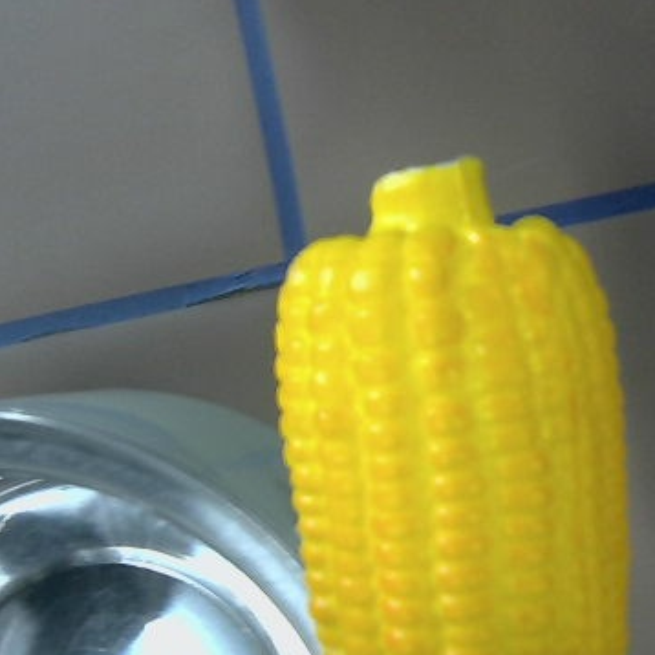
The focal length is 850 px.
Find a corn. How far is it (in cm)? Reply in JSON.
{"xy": [449, 365], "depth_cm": 11.0}
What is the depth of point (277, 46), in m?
0.35
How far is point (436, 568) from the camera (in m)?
0.11
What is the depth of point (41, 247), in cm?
35.6
